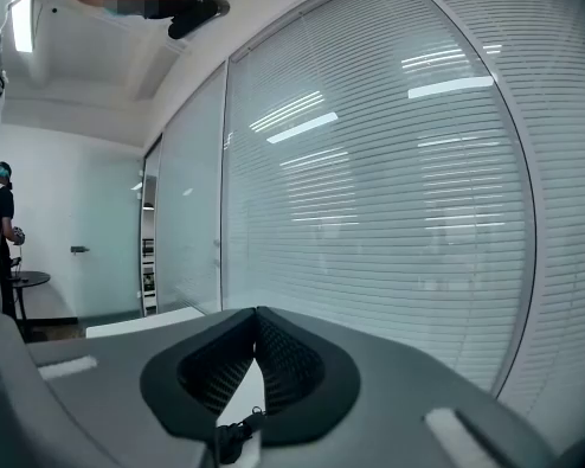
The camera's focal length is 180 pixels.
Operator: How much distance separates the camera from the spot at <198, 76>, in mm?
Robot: Around 1267 millimeters
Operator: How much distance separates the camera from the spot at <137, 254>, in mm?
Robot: Around 2298 millimeters
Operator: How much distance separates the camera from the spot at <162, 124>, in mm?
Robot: Around 1756 millimeters
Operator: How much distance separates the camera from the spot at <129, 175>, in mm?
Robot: Around 2128 millimeters
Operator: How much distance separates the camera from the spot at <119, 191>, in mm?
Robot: Around 1993 millimeters
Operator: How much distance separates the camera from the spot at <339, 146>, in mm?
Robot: Around 613 millimeters
